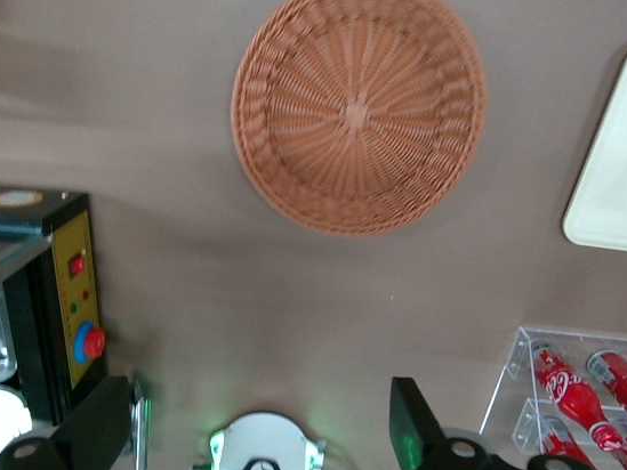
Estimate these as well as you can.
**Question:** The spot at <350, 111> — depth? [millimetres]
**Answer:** Depth: 555 mm.

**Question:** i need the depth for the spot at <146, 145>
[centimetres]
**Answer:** Roughly 58.1 cm.

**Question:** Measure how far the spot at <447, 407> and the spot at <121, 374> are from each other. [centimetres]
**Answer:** Roughly 54.7 cm.

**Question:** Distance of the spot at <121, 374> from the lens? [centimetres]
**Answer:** I'd estimate 71.6 cm.

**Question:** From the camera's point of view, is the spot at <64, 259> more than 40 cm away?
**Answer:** yes

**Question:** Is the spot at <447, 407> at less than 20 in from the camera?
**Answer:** no

